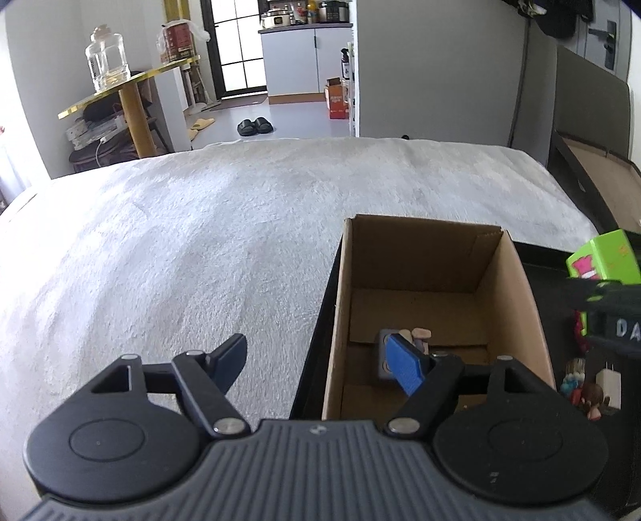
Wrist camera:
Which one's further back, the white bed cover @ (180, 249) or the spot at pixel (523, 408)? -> That's the white bed cover @ (180, 249).
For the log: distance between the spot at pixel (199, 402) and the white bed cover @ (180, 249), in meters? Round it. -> Estimated: 0.38 meters.
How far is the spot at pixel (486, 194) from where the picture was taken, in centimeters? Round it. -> Around 46 centimeters.
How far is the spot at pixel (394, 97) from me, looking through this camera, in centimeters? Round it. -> About 133 centimeters.
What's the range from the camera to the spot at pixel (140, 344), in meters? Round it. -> It's roughly 0.29 meters from the lens.
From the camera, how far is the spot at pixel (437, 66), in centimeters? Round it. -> About 115 centimeters from the camera.
